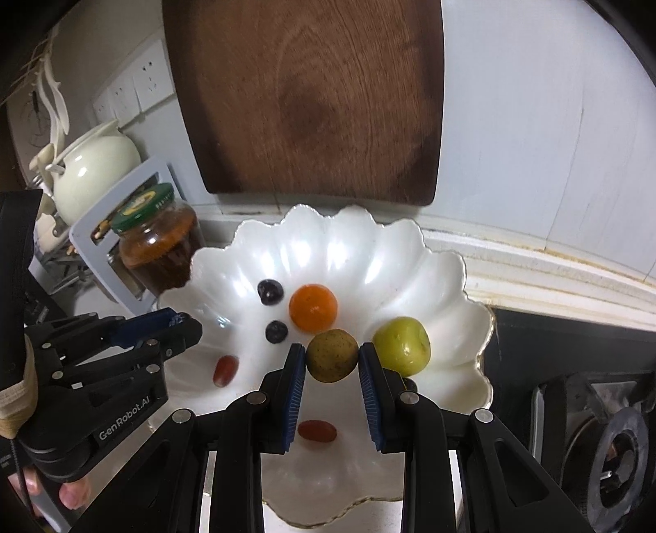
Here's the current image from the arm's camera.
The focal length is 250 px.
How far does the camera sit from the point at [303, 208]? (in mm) 271 mm
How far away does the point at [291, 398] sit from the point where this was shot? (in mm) 82 mm
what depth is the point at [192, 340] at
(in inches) 5.9 in
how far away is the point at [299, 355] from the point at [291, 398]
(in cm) 2.8 cm
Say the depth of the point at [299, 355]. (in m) 0.109 m
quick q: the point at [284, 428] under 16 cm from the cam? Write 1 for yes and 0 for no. 1
